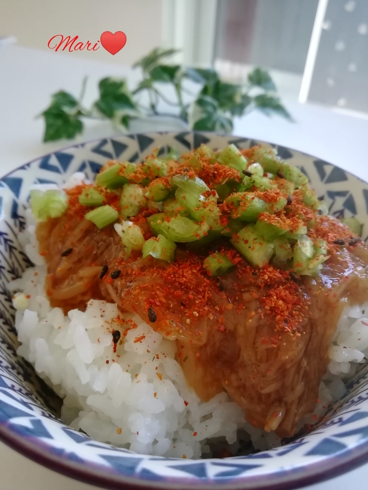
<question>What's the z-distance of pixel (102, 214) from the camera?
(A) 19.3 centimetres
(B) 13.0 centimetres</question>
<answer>(A) 19.3 centimetres</answer>
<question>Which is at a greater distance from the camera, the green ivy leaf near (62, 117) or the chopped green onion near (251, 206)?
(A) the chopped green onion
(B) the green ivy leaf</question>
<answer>(B) the green ivy leaf</answer>
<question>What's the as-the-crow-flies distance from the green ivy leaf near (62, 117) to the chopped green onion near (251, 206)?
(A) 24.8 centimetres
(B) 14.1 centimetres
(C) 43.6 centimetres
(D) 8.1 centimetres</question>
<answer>(B) 14.1 centimetres</answer>
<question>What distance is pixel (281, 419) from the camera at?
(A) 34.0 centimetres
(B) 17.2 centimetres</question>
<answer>(B) 17.2 centimetres</answer>
